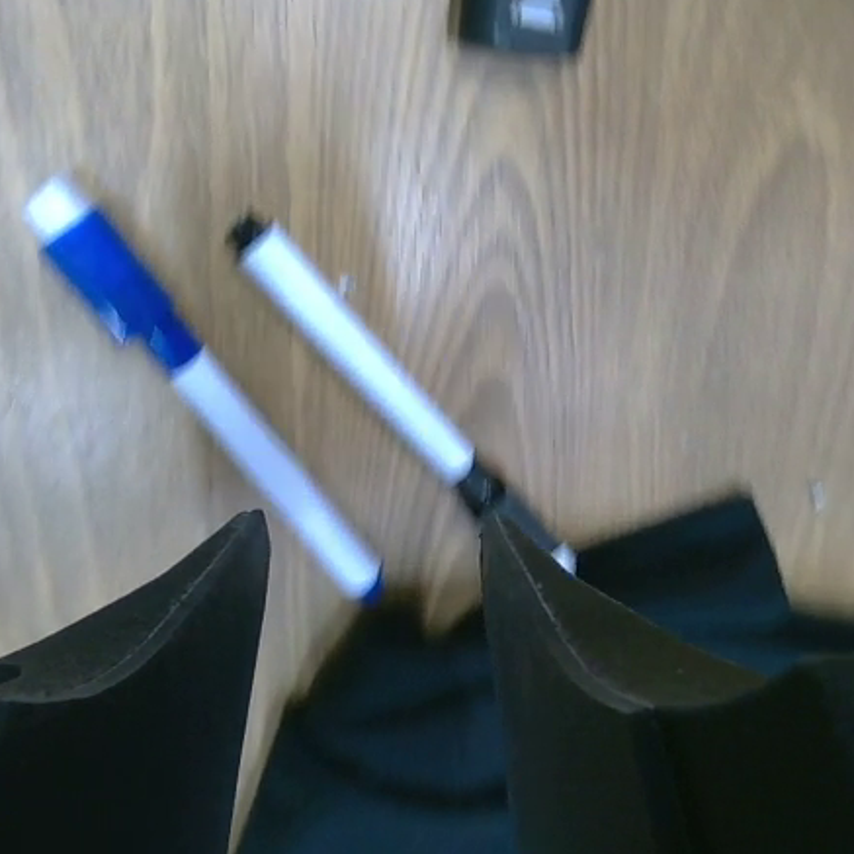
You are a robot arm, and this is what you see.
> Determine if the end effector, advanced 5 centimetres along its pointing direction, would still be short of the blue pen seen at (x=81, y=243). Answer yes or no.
no
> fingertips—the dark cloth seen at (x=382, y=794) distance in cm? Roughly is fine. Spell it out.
eight centimetres
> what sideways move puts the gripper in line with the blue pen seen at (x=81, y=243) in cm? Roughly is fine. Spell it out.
left five centimetres
